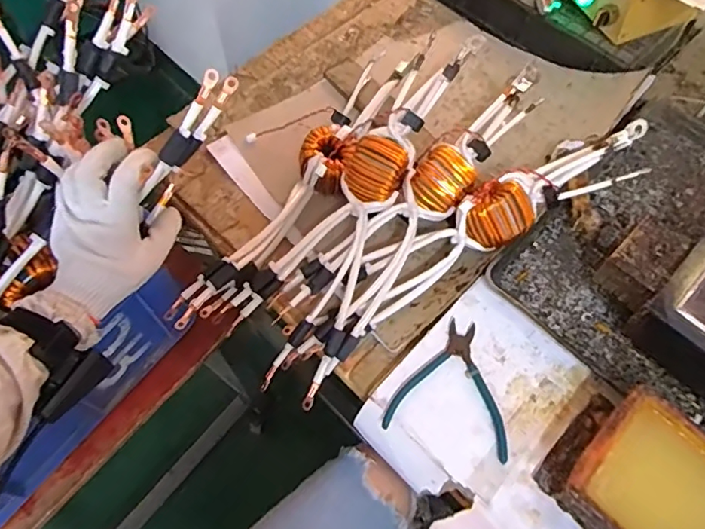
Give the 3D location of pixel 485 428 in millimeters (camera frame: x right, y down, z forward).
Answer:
(138, 170, 541)

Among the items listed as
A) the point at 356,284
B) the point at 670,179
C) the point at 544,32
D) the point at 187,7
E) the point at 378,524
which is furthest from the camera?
the point at 187,7

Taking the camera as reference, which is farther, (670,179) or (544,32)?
(544,32)

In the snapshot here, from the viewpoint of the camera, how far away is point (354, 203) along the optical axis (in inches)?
24.04

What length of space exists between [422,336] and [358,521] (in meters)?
0.207

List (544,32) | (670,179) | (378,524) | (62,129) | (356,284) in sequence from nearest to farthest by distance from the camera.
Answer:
1. (62,129)
2. (378,524)
3. (356,284)
4. (670,179)
5. (544,32)

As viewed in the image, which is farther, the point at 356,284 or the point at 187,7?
the point at 187,7

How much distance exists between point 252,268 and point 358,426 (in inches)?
8.67

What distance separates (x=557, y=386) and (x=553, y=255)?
0.532 ft

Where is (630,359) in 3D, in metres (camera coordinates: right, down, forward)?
(0.305, 0.105, 0.573)

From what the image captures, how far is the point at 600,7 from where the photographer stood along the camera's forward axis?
2.423 feet

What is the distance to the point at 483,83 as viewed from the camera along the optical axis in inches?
31.58

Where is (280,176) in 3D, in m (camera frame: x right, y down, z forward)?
(-0.102, -0.124, 0.739)

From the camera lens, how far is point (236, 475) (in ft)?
3.949

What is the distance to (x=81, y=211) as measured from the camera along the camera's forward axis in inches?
18.39

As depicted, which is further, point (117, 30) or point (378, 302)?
point (378, 302)

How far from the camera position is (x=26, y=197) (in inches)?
19.76

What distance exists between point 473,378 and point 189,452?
2.485 feet

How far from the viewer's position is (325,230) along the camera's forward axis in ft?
2.015

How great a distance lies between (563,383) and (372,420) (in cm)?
21.2

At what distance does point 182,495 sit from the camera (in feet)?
3.850

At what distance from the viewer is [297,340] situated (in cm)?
58.2

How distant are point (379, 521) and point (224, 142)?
1.740 feet
